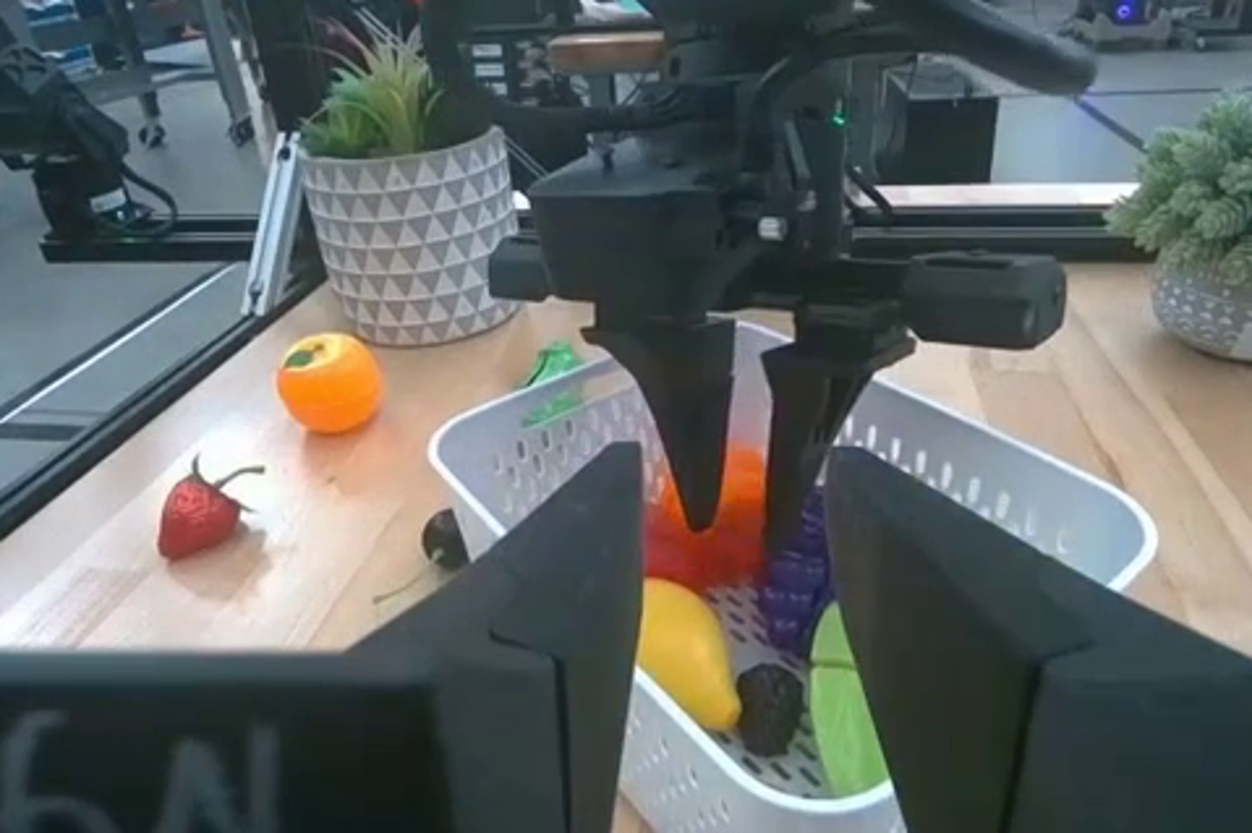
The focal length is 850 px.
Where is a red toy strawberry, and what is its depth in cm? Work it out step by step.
Location: (199, 510)
Opposite edges: (168, 494), (236, 521)
Size in pixels = sqrt((236 - 168)**2 + (521 - 494)**2) = 73 px
True size ~ 3.1 cm
Depth = focal length * true size / size in pixels = 850 * 3.1 / 73 = 36.1 cm
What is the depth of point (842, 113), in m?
0.246
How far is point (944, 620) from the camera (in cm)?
7.5
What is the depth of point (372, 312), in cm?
55.1
